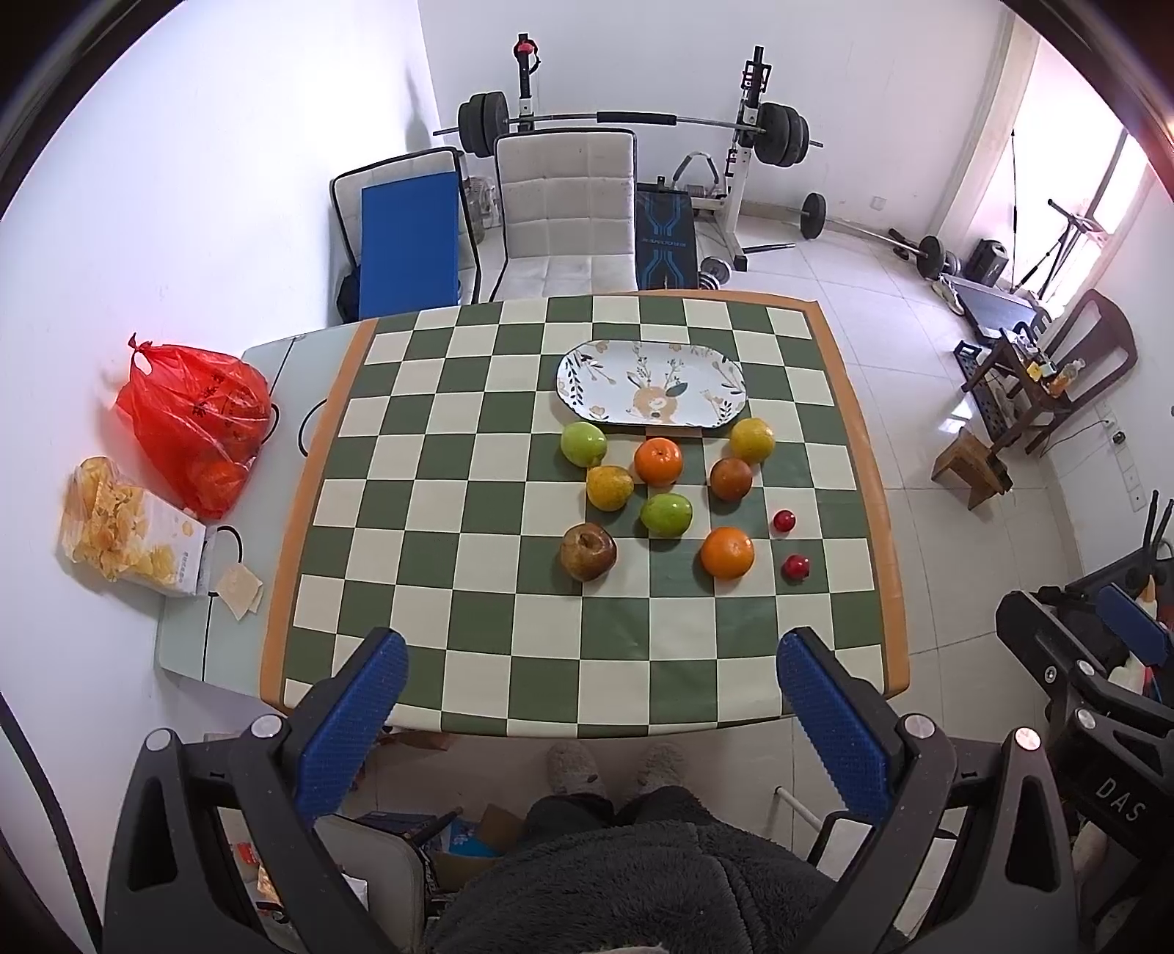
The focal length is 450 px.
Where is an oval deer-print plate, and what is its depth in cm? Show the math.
Location: (613, 382)
Endpoints: (556, 379), (744, 387)
Size in pixels = √((744 − 556)² + (387 − 379)²) = 188 px
Real size ≈ 27.6 cm
Depth = focal length × real size / size in pixels = 450 × 27.6 / 188 = 66.1 cm
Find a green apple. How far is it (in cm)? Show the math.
Location: (585, 445)
Endpoints: (562, 433), (604, 454)
Size in pixels = √((604 − 562)² + (454 − 433)²) = 47 px
Real size ≈ 6.0 cm
Depth = focal length × real size / size in pixels = 450 × 6.0 / 47 = 57.4 cm
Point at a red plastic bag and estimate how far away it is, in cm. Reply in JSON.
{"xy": [218, 412], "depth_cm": 52.6}
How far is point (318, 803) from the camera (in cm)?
6.3
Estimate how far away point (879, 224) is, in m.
2.027
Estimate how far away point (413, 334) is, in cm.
71.9
